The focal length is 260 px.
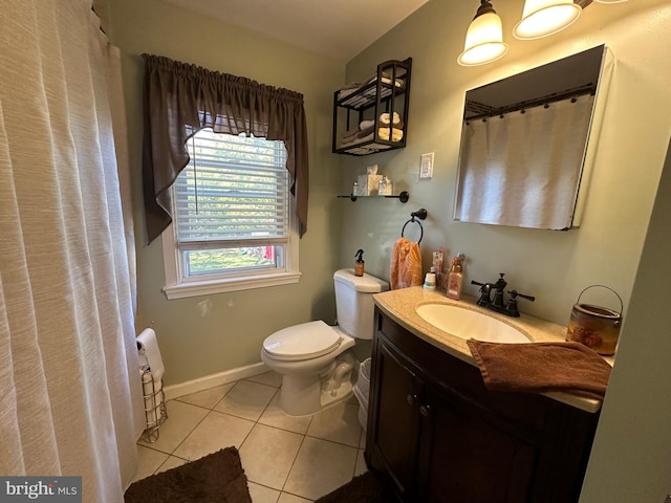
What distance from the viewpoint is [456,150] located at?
4.23 feet

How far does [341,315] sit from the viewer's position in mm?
1808

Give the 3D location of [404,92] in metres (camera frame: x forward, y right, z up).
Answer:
(1.54, 0.40, 0.93)

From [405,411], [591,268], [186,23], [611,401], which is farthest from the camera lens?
[186,23]

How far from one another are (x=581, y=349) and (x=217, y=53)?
2220 mm

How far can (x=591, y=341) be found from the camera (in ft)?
2.56

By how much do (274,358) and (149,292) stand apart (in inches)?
34.9

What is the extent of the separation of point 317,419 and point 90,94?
1.93m

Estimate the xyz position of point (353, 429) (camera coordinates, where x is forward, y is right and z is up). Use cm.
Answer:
(160, 11, -108)

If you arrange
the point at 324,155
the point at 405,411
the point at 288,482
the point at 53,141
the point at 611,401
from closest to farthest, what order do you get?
1. the point at 611,401
2. the point at 53,141
3. the point at 405,411
4. the point at 288,482
5. the point at 324,155

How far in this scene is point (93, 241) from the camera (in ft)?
3.06

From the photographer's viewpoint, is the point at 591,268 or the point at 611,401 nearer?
the point at 611,401

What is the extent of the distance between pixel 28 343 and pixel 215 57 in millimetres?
1738

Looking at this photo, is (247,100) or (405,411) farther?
(247,100)

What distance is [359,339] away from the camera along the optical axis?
6.03 feet

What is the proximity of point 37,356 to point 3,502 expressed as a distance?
0.96ft

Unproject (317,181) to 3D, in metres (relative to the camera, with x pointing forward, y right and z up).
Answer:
(2.05, -0.14, 0.54)

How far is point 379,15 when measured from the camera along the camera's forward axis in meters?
1.48

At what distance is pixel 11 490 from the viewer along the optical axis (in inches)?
20.9

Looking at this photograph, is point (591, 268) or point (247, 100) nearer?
point (591, 268)

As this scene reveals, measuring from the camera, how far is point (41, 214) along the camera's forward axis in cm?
63

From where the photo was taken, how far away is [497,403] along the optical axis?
0.72m

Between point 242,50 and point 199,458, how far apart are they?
2.38 m
